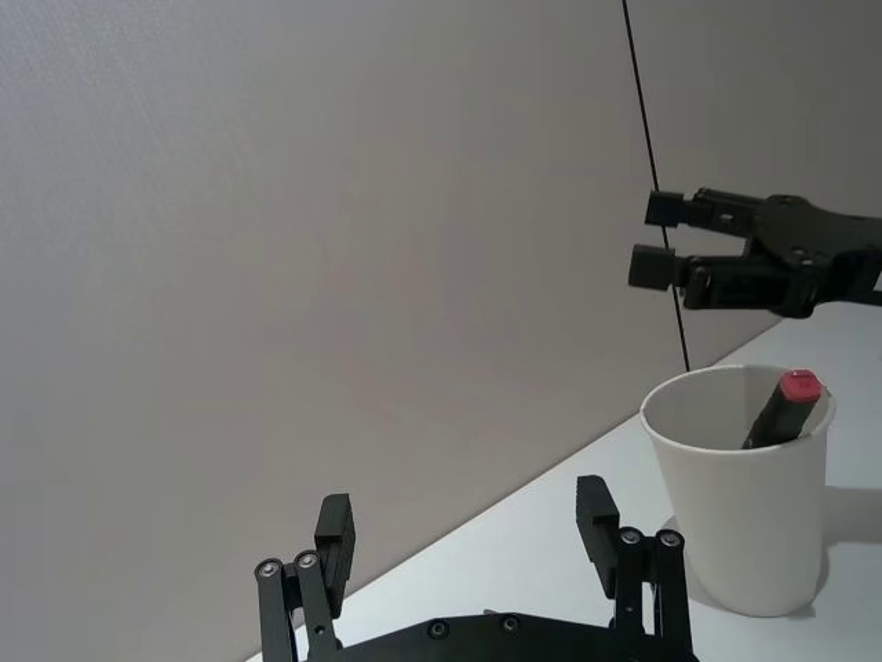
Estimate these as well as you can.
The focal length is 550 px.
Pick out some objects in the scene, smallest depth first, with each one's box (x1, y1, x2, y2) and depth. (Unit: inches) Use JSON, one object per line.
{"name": "black marker red cap", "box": [779, 370, 823, 404], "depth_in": 8.5}
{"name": "white paper cup", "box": [641, 365, 835, 616], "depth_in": 10.0}

